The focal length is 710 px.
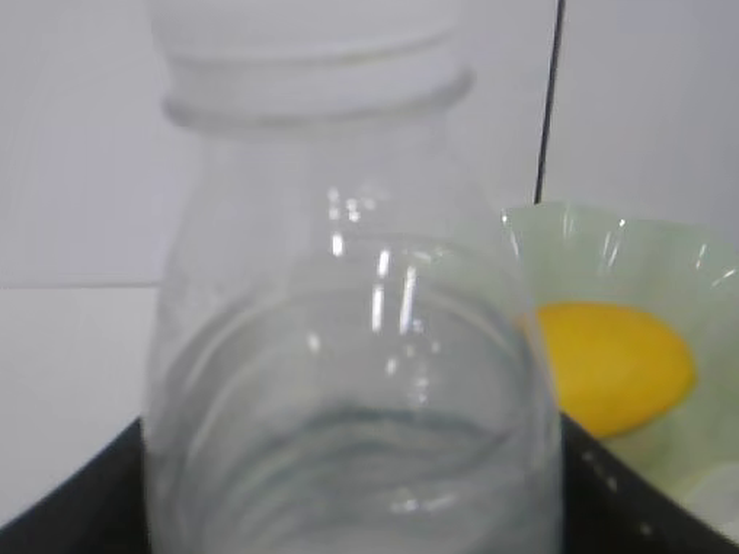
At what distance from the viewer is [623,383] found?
0.311 meters

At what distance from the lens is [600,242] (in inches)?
15.87

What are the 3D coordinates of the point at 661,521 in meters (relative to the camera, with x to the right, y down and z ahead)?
(0.033, 0.028, 0.084)

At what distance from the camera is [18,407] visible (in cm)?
36.2

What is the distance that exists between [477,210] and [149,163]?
7.58 inches

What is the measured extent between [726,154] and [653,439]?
0.170 m

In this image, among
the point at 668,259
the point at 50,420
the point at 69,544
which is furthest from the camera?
the point at 668,259

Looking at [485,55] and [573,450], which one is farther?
[485,55]

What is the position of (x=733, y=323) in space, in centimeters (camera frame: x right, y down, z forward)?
(17.7, 2.2, 36.0)

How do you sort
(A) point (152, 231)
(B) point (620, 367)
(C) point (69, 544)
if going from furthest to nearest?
(A) point (152, 231), (B) point (620, 367), (C) point (69, 544)

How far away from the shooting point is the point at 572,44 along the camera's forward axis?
1.216 ft

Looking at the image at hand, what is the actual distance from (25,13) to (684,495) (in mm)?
371

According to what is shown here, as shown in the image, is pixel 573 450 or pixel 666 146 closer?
pixel 573 450

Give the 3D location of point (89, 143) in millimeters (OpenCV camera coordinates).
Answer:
(-159, -76, 401)

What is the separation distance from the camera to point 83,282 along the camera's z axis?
1.487 feet

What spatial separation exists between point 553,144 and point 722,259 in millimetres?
104

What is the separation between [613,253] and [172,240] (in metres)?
0.257

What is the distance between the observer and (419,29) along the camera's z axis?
376 millimetres

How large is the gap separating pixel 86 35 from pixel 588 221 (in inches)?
11.36

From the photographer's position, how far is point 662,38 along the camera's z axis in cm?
36.8

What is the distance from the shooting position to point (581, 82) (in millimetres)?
382

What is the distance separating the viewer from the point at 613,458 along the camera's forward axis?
9.9 cm
